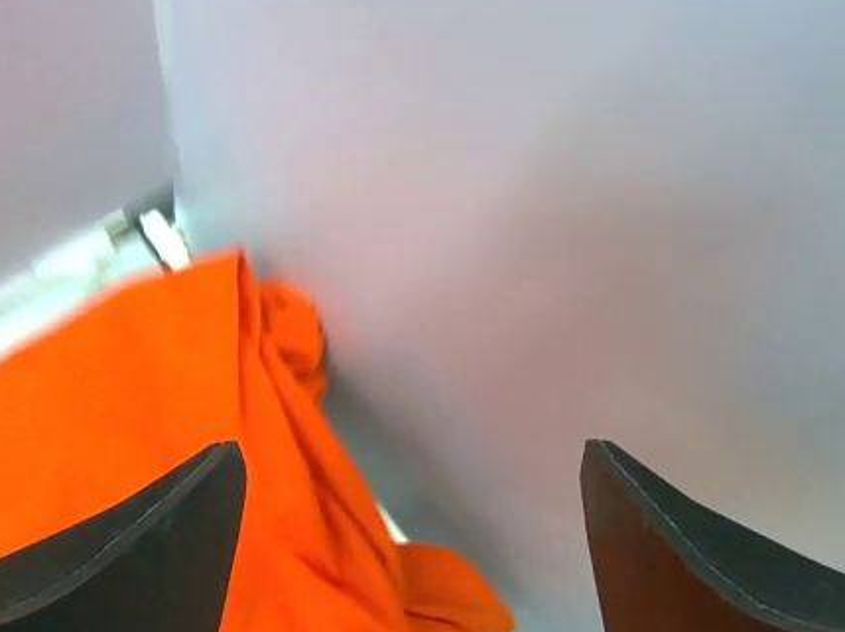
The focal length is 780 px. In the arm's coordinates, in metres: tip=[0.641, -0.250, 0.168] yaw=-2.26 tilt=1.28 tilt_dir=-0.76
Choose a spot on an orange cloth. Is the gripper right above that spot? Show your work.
Orange cloth: pixel (349, 631)
Going straight down, the gripper lands at: (333, 553)
Error right in the image: about 0.006 m
Error up in the image: about -0.025 m
Image right, in the arm's axes = (cos(yaw), sin(yaw)) = (cos(-2.26), sin(-2.26)) = (-0.636, -0.772)
Image up, in the arm's axes = (-sin(yaw), cos(yaw)) = (0.772, -0.636)
Move = error right * image right + error up * image up = 0.006 * (-0.636, -0.772) + (-0.025) * (0.772, -0.636) = (-0.023, 0.011) m
Target = tip + move = (0.641, -0.250) + (-0.023, 0.011) = (0.618, -0.239) m
Distance to move = sqrt((-0.023)^2 + 0.011^2) = 0.025 m
Lined up (within 0.02 m)? 0.025 >= 0.02, so no
